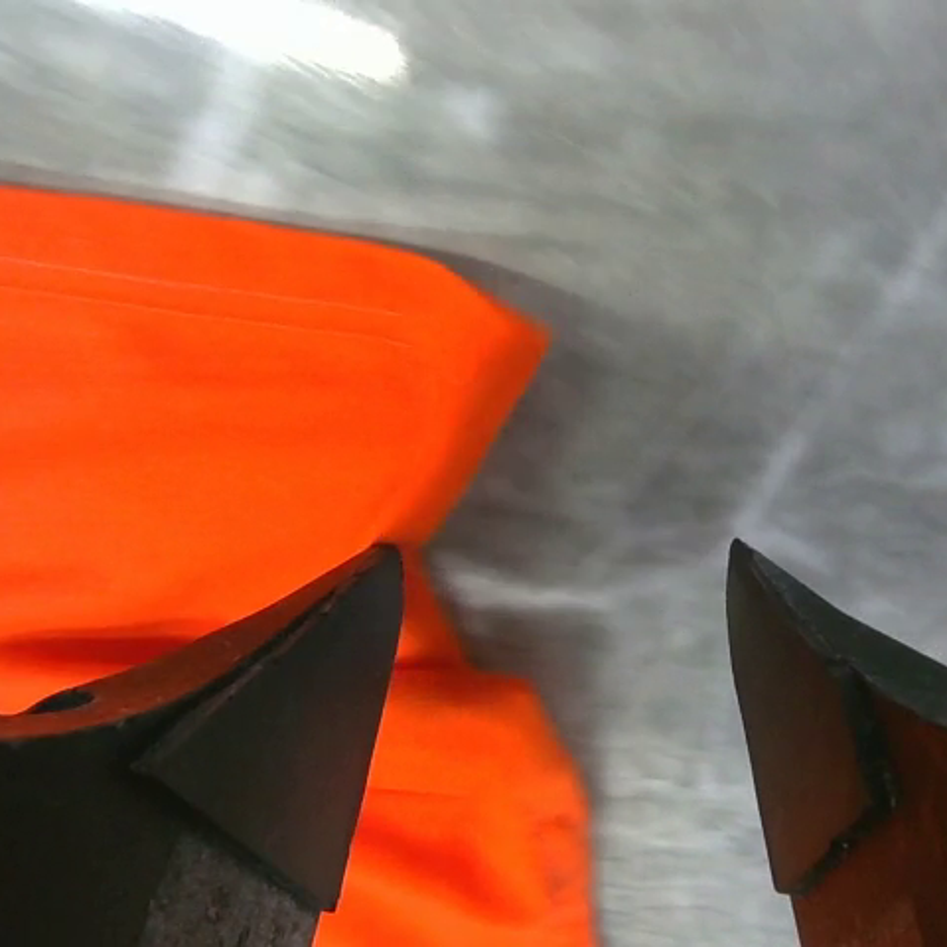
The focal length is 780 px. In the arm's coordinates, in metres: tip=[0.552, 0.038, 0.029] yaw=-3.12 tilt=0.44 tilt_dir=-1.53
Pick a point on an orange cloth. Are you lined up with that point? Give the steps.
Orange cloth: at (198, 405)
Spot straight below the gripper: (562, 536)
Error right in the picture: about -0.069 m
Error up in the picture: about 0.029 m
Picture right, in the arm's axes = (cos(yaw), sin(yaw)) = (cos(-3.12), sin(-3.12)) = (-1.000, -0.022)
Picture up, in the arm's axes = (-sin(yaw), cos(yaw)) = (0.022, -1.000)
Move = error right * picture right + error up * picture up = -0.069 * (-1.000, -0.022) + 0.029 * (0.022, -1.000) = (0.070, -0.027) m
New position = tip + move = (0.552, 0.038) + (0.070, -0.027) = (0.622, 0.011) m
Distance to move = sqrt(0.070^2 + (-0.027)^2) = 0.075 m
Lined up (within 0.02 m)? 0.075 >= 0.02, so no
